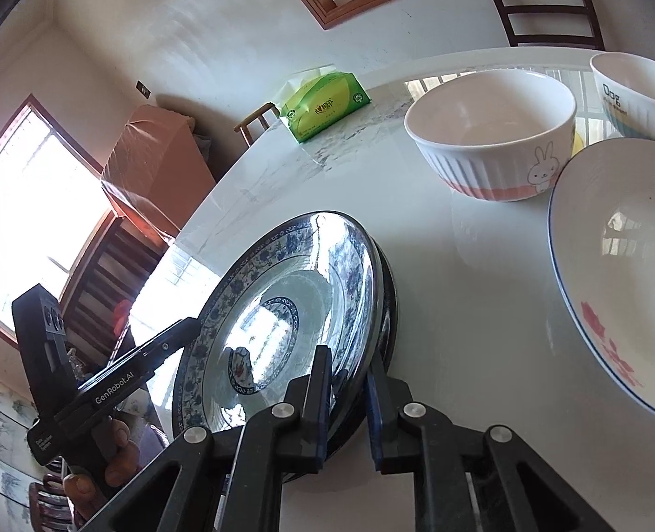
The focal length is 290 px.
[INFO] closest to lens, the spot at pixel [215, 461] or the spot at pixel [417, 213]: spot at pixel [215, 461]
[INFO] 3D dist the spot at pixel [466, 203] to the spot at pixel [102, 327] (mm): 3064
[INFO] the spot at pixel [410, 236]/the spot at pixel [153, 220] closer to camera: spot at pixel [410, 236]
